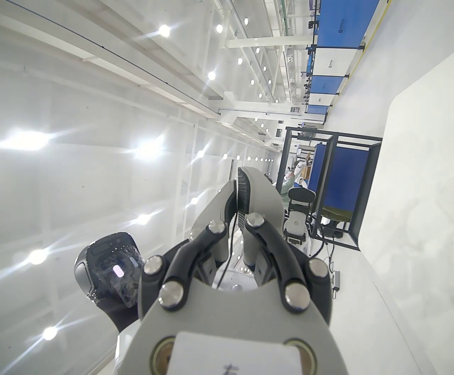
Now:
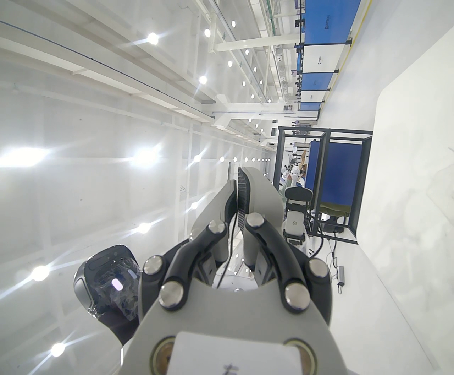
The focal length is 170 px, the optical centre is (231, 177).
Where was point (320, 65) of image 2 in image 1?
[331, 68]
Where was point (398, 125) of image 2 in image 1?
[408, 133]
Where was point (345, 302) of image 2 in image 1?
[340, 306]
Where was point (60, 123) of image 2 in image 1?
[67, 109]
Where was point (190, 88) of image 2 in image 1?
[199, 84]
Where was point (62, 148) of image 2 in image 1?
[67, 134]
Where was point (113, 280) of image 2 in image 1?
[115, 266]
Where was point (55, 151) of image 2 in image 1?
[59, 136]
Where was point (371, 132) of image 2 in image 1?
[380, 138]
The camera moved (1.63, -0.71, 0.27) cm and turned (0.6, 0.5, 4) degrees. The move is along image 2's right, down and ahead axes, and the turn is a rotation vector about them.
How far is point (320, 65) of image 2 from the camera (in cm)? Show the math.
Same point in image 1: (331, 68)
Lens distortion: small
Corrected for the turn = (331, 68) rotated by (-0.6, -0.5, -4) degrees = (321, 64)
Shift in x = 321 - 320 = 1 px, too small to triangulate
Depth by eye ≈ 406.7 cm
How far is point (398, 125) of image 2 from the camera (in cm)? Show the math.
Same point in image 1: (408, 133)
Lens distortion: too large to triangulate
Depth by eye ≈ 47.8 cm
